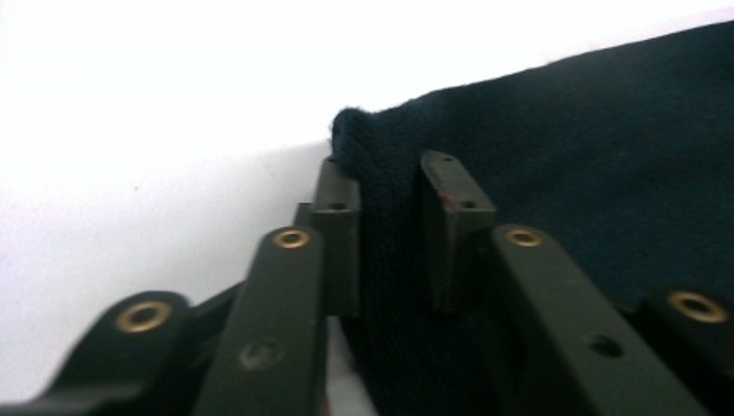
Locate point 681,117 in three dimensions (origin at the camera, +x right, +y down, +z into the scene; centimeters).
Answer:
(12.5, -3.6, 14.8)

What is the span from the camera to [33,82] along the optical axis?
116 millimetres

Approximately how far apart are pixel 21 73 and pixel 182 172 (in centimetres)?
6.2

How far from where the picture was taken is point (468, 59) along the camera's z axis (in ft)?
0.510

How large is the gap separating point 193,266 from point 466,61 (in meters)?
0.128

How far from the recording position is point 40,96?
4.47 inches

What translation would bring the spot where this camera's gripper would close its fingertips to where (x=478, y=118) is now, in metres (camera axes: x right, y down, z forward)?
(0.032, -0.025, 0.016)

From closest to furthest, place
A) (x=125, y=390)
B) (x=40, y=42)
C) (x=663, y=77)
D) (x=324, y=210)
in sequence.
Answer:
(x=125, y=390)
(x=324, y=210)
(x=40, y=42)
(x=663, y=77)

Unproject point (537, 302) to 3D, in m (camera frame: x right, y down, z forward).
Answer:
(0.025, 0.014, 0.054)

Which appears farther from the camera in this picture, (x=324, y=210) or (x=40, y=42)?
(x=40, y=42)

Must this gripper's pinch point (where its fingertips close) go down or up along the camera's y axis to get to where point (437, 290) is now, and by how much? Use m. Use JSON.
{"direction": "down", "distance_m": 0.023}

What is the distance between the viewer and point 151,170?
0.356 feet

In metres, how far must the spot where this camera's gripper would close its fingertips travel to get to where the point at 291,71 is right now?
0.062

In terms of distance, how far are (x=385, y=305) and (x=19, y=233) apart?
0.308 ft

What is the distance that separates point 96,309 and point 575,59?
18.7 centimetres

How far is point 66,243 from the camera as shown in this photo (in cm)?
9.5

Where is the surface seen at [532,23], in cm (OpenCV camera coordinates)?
(7.8, -8.7, 17.6)

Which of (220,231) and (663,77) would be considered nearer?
(220,231)

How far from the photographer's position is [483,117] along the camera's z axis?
0.125 metres

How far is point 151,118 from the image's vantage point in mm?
117

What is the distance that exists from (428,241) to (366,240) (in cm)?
1.5

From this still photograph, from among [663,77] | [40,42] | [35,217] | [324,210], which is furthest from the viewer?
[663,77]

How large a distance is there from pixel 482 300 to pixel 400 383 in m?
0.028

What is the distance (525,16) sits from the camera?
0.178 metres

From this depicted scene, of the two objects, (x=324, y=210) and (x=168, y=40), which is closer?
(x=324, y=210)

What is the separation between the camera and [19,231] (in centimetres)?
9.5

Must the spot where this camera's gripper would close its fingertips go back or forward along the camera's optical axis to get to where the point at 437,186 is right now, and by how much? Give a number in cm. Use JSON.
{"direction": "back", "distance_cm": 2.2}
